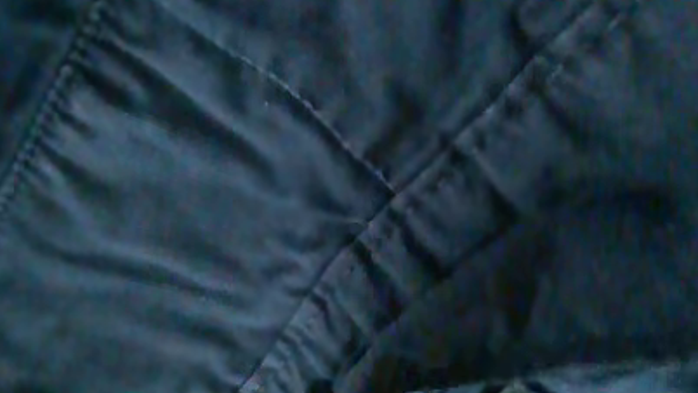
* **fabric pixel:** (311, 152)
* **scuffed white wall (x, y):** not in frame
